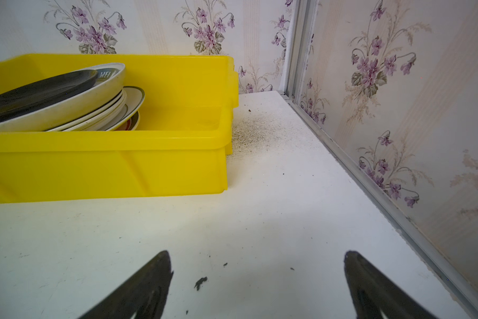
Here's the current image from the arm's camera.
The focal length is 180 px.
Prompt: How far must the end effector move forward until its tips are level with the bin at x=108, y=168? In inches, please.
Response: 4

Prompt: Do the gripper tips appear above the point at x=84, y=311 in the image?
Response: yes

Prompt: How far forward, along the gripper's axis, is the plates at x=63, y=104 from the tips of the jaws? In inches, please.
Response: 5

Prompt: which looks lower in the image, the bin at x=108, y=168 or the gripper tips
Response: the gripper tips

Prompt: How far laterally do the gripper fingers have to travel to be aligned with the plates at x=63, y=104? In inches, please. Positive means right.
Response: -8

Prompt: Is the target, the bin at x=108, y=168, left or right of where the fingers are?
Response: left

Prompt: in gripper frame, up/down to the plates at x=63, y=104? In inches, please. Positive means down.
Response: -2

